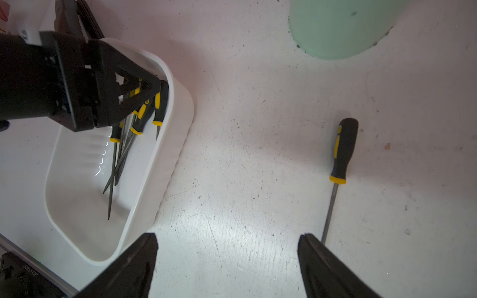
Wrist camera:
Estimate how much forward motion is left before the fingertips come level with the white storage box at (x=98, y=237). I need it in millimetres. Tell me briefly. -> 91mm along the approach axis.
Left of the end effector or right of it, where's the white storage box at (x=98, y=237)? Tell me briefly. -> Looks like left.
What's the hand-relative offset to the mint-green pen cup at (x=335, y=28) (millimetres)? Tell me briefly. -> It's 89mm to the right, 111mm up and 111mm forward.
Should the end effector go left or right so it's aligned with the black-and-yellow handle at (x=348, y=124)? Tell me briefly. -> Right!
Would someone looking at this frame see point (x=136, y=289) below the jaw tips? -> Yes.
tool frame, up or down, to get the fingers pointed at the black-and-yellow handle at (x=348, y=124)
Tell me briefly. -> Go up.
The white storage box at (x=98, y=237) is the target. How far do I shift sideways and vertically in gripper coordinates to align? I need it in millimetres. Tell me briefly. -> Go 184mm to the left and 116mm down.
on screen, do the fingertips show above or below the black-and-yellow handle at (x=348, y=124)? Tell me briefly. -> The fingertips appear below the black-and-yellow handle at (x=348, y=124) in the photo.
